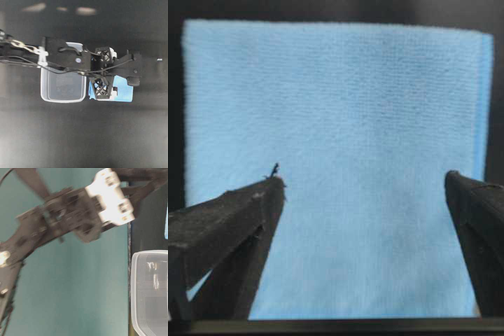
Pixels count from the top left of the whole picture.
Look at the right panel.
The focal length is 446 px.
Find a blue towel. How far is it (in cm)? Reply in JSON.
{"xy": [361, 105], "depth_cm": 22.1}
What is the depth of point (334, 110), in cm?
22.1
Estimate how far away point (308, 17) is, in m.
0.218
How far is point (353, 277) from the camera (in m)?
0.227
